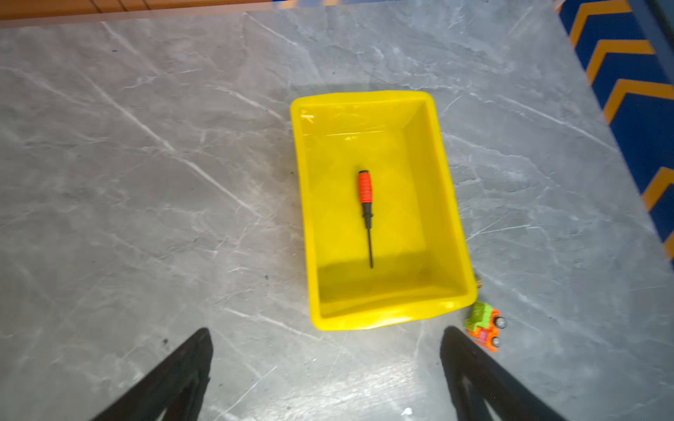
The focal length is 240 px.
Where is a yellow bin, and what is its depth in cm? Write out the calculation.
Position in the image: (380, 322)
Endpoints: (373, 91), (396, 323)
Size in the image = √((396 - 373)² + (323 - 91)²) = 233 px
Physical size ≈ 25.5 cm
Distance = focal length × physical size / size in the image = 240 × 25.5 / 233 = 26.3 cm
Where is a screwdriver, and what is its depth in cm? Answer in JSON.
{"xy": [366, 203], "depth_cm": 32.7}
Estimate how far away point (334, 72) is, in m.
0.384
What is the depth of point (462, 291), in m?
0.264
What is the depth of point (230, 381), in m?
0.278
